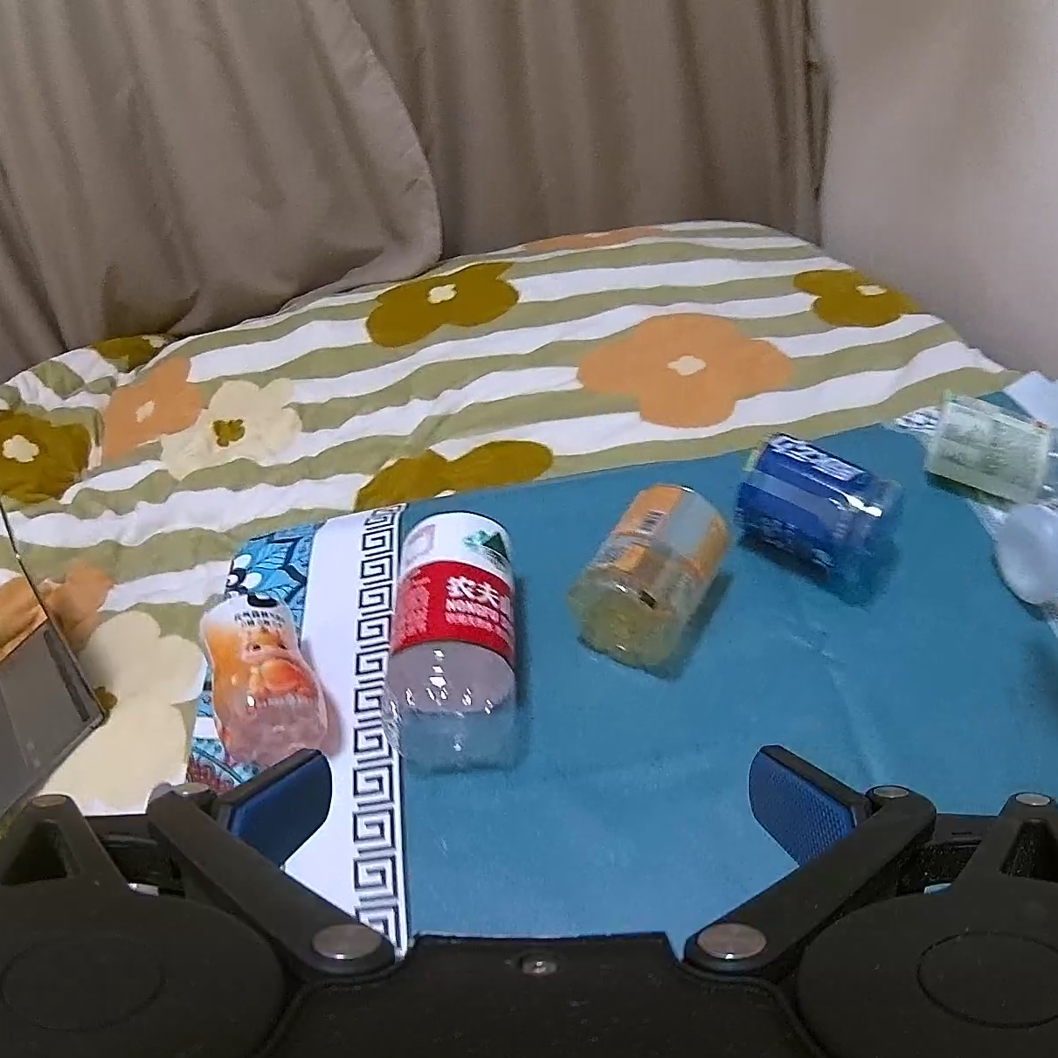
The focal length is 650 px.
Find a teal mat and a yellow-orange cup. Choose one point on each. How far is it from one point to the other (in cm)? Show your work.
Teal mat: at (640, 743), depth ≈ 30.5 cm
Yellow-orange cup: at (654, 576), depth ≈ 29.7 cm
Offset across the image ≈ 8.0 cm
Depth offset = 30.5 − 29.7 = 0.8 cm
Straight-line distance = √(offset across the image² + depth offset²) = √(8.0² + 0.8²) = 8.0 cm
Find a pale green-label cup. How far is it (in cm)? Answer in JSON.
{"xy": [995, 455], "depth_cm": 34.0}
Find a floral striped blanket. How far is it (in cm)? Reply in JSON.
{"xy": [465, 349], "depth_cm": 90.6}
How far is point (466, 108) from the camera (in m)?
1.021
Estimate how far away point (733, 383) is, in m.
0.787
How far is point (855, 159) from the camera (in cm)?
97.5
